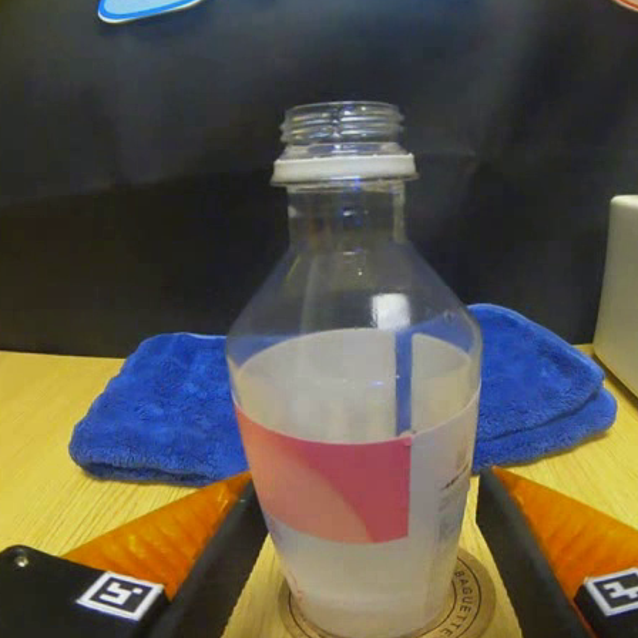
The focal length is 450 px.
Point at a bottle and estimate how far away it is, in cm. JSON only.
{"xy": [356, 333], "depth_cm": 8.4}
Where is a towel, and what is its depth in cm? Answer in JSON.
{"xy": [160, 429], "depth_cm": 23.8}
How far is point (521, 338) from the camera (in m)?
0.324
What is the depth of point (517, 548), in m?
0.095
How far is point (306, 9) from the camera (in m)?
0.315
